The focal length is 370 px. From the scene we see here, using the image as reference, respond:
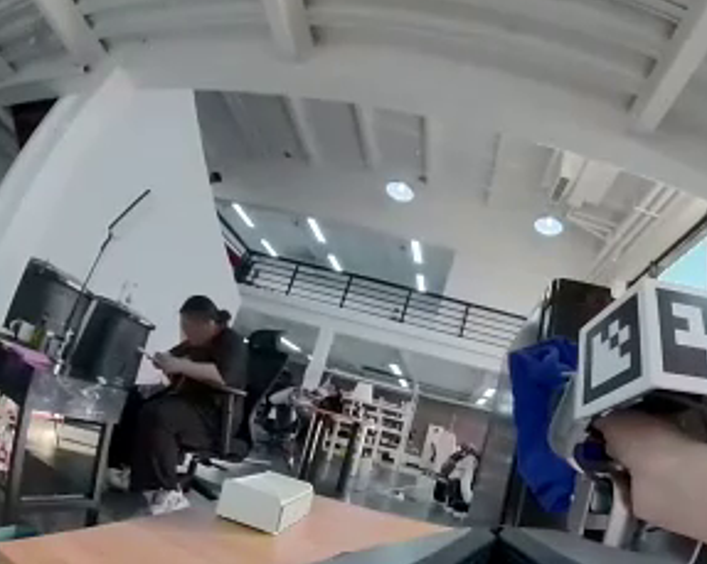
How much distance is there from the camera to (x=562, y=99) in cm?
168.3

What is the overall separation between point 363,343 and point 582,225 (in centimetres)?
423.5

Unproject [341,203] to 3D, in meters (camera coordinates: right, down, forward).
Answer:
(-0.233, -1.348, 6.668)

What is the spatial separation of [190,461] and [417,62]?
2.441 metres

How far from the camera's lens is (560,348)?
11.56 inches

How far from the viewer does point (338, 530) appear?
83.3 centimetres

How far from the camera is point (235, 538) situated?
0.644 metres

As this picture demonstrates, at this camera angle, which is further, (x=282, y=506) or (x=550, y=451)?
(x=282, y=506)

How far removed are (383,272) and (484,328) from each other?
204.2 cm

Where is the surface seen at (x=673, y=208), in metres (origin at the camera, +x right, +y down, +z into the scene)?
(4.421, -1.302, 4.041)

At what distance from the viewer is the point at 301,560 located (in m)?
0.606

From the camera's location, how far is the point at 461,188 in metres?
6.276

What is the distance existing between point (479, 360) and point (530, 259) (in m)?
1.993

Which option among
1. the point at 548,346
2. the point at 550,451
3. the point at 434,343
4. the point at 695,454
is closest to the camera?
the point at 695,454

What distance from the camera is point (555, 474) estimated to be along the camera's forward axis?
241 mm

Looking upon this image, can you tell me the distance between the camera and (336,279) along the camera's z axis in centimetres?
682.7

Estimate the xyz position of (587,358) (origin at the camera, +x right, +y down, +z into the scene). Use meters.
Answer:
(0.131, 0.042, 0.179)

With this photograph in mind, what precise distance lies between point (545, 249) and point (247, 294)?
5248 mm

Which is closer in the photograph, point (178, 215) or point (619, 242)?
point (178, 215)

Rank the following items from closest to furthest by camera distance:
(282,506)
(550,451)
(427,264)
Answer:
(550,451) → (282,506) → (427,264)

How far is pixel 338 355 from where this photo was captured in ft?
21.065

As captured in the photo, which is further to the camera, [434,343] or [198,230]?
[434,343]

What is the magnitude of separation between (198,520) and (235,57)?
2.413m
